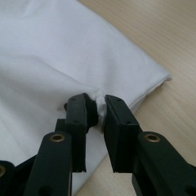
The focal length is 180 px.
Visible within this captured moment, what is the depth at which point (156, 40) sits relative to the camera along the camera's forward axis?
0.820ft

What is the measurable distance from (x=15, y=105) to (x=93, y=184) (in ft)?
0.309

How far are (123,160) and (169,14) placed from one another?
0.287 metres

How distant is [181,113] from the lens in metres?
0.186

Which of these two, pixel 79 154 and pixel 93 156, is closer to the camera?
pixel 79 154

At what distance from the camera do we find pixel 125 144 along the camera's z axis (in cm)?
7.7

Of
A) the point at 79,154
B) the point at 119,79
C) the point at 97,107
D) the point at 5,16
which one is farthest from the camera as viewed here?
the point at 5,16

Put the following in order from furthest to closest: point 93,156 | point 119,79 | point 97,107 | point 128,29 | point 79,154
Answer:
point 128,29, point 119,79, point 93,156, point 97,107, point 79,154

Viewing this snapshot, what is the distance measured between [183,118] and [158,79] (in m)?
0.046

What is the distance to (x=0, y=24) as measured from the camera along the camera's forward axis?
0.210 metres

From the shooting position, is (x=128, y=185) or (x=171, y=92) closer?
(x=128, y=185)

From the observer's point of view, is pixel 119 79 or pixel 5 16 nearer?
pixel 119 79

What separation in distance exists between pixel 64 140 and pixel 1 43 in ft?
0.583

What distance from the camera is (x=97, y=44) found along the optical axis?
0.202 meters

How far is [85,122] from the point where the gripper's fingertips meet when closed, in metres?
0.037

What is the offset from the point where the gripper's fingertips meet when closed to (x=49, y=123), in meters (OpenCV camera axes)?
(-0.037, 0.015, 0.035)

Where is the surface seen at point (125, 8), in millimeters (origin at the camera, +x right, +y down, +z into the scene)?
(43, -142, 288)

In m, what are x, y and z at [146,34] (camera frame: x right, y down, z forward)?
(0.066, -0.088, 0.254)

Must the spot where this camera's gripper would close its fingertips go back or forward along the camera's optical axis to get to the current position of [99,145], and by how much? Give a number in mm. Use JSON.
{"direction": "forward", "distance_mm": 27}

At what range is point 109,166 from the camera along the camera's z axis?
13.3 cm

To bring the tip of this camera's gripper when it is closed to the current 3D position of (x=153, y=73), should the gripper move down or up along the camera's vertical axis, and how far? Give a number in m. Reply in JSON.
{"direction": "up", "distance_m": 0.032}

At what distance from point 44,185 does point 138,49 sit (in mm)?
194

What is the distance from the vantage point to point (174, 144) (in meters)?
0.165

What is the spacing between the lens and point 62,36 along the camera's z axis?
207 mm

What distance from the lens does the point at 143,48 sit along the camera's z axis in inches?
9.24

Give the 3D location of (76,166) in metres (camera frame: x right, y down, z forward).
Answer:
(-0.009, 0.030, 0.075)

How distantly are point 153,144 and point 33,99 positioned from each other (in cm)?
11.3
